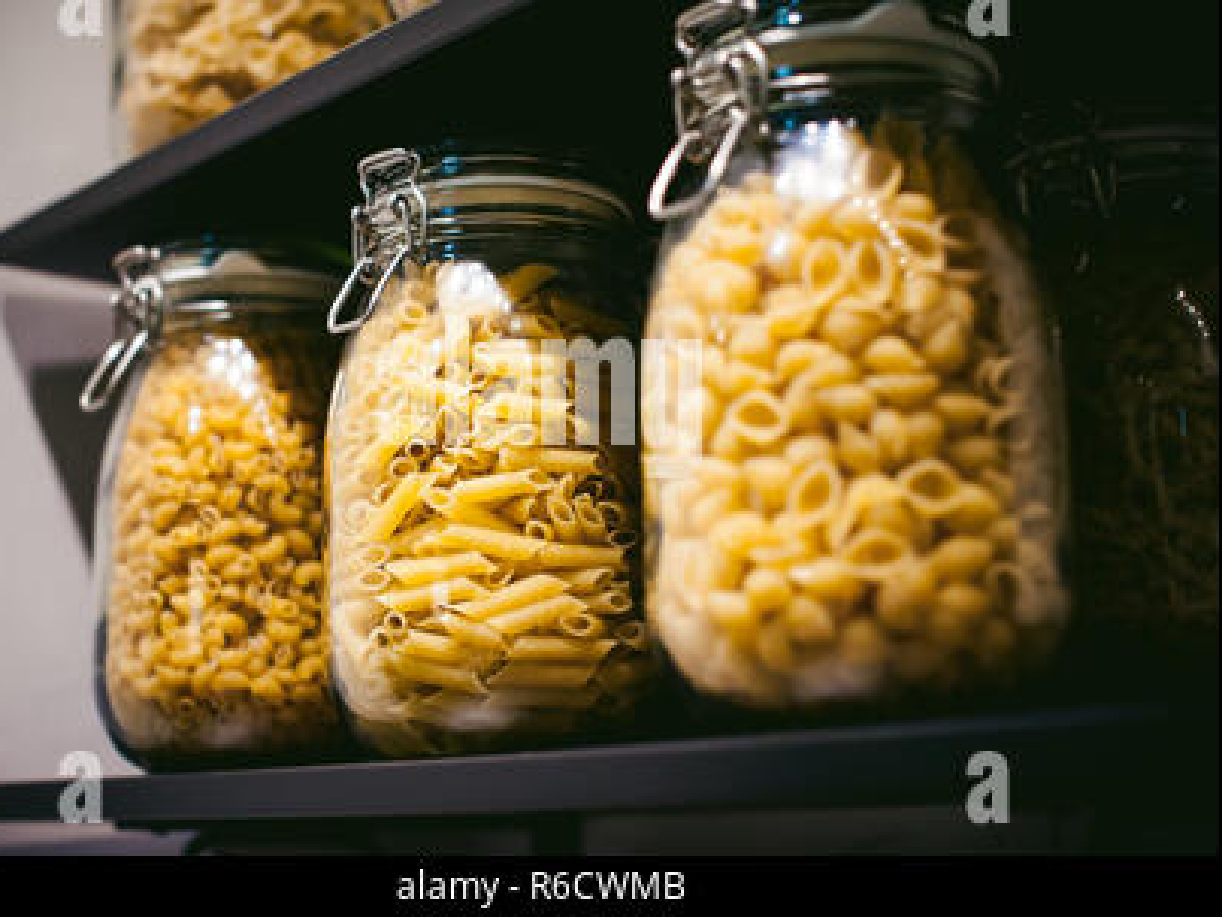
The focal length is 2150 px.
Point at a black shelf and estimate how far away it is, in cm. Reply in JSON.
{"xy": [679, 770], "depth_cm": 63.9}
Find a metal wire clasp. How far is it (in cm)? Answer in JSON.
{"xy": [709, 98], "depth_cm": 70.3}
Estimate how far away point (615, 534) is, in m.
0.745
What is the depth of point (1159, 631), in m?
0.656
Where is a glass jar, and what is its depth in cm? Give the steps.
Position in the image: (842, 373)
Opposite edges: (818, 22), (866, 700)
Size in the image = sqrt((866 - 818)**2 + (700 - 22)**2) = 680 px
Actual size ~ 20.3 cm
Depth = focal length * actual size / size in the image = 2150 * 20.3 / 680 = 64.2 cm
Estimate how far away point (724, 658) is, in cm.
64.3
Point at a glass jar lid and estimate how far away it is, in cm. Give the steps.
Position in the image: (797, 74)
Opposite edges: (676, 107), (957, 31)
Size in the image = sqrt((957 - 676)**2 + (107 - 31)**2) = 291 px
Actual size ~ 9.2 cm
Depth = focal length * actual size / size in the image = 2150 * 9.2 / 291 = 68.0 cm
